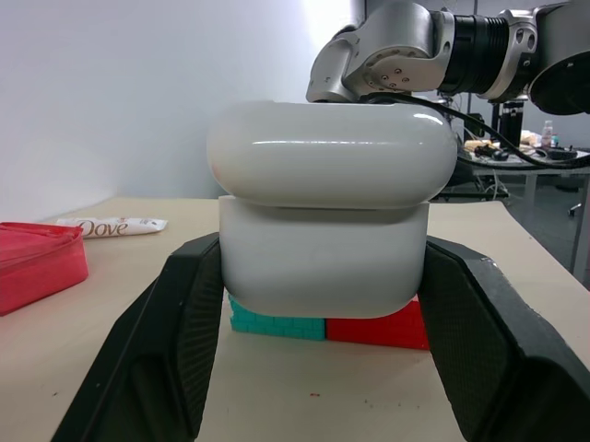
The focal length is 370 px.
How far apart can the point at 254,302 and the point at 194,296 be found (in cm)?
2.1

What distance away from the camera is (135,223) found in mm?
570

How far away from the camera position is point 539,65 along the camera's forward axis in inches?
10.10

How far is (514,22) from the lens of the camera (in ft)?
0.831

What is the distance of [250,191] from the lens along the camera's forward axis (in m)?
0.077

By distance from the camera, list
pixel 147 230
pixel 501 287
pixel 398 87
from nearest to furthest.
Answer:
pixel 501 287, pixel 398 87, pixel 147 230

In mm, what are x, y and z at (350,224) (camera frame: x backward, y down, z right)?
(-82, 1, 13)

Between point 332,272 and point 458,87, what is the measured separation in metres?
0.256

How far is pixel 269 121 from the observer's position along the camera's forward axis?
0.075 metres

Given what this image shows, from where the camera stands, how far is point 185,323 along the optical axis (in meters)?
0.065

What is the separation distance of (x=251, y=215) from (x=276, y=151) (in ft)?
0.057

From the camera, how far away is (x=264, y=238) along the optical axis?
8.3 centimetres

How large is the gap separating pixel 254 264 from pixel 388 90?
0.245 metres

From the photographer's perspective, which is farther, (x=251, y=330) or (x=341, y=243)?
(x=251, y=330)

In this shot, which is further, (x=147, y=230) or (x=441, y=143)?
(x=147, y=230)

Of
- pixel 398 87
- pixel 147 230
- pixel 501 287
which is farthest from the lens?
pixel 147 230

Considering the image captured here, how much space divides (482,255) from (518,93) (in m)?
0.262

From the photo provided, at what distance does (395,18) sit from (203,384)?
0.271 metres

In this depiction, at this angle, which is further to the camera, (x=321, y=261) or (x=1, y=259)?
(x=1, y=259)

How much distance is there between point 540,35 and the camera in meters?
0.254

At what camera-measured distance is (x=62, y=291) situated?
403mm

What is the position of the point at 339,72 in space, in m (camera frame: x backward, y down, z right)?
(-0.288, -0.119, 0.036)

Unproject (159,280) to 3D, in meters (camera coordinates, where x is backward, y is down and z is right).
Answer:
(-0.071, 0.011, -0.026)
